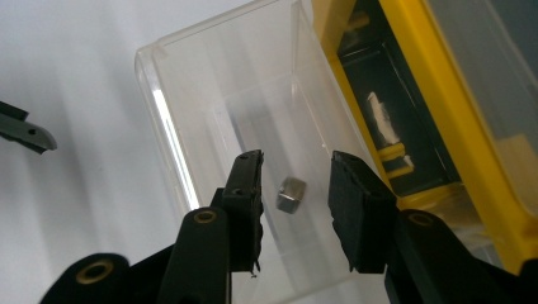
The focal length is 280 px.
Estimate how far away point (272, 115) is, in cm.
21.9
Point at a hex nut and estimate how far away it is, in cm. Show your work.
Position in the image: (291, 194)
Edge pixels: (284, 212), (297, 178)
Span in pixels = √((297 - 284)² + (212 - 178)²) = 36 px
Physical span ≈ 2.4 cm
Depth = focal length · physical span / span in pixels = 280 · 2.4 / 36 = 18.7 cm
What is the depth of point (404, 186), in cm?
18.3
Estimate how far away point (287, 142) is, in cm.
21.5
